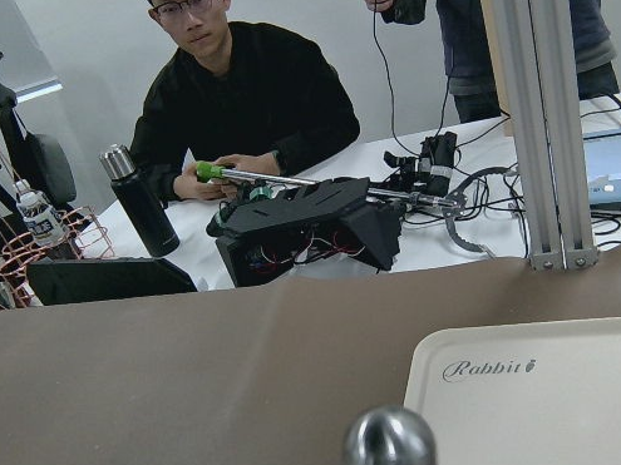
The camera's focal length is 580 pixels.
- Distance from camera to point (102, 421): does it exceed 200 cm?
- nope
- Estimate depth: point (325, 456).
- 52.2 cm
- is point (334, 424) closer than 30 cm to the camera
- nope
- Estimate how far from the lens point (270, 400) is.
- 61.1 cm
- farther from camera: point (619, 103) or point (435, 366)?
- point (619, 103)
